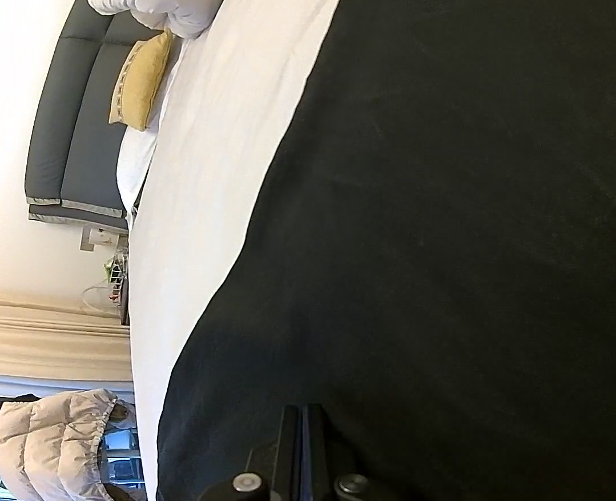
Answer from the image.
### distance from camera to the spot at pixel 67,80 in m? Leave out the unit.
1.32

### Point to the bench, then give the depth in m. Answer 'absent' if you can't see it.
absent

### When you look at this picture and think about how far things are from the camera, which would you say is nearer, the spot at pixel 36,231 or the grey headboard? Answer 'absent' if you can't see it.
grey headboard

